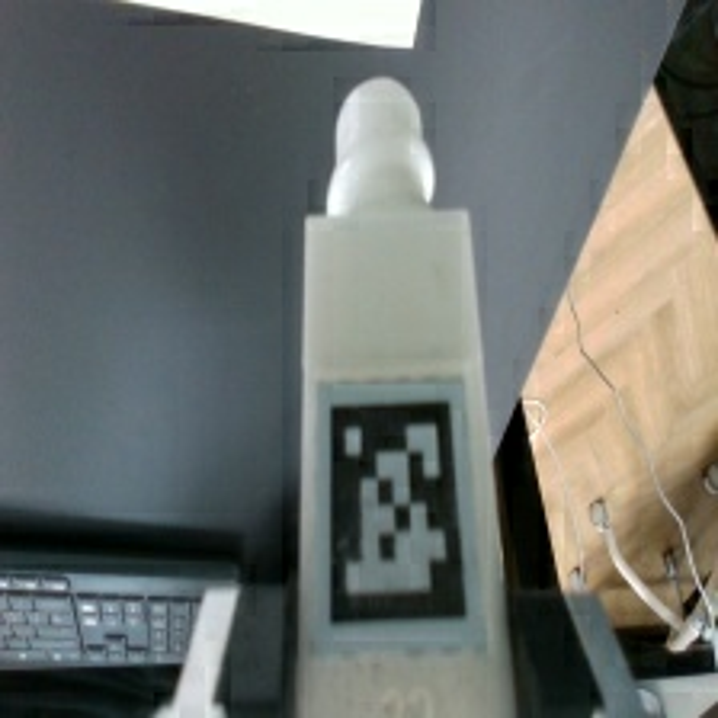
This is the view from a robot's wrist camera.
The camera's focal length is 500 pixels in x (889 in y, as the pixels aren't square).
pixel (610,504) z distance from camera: 2276 mm
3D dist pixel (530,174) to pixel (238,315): 192 mm
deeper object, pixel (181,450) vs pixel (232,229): pixel (181,450)
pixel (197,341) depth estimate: 343 mm
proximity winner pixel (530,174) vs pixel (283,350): pixel (530,174)
